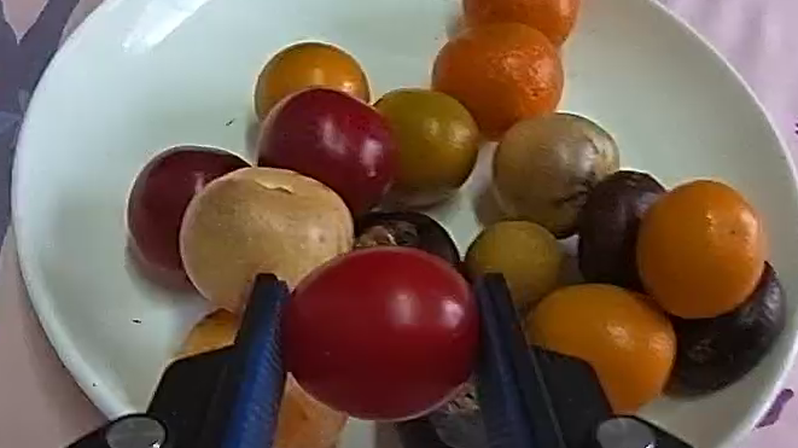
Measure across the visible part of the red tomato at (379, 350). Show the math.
Actual size ≈ 2.8 cm
Opposite edges: (379, 246), (379, 419)
Apparent size = 419 - 246 = 173 px
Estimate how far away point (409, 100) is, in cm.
22.9
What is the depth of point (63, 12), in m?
0.298
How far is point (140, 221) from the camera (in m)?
0.193
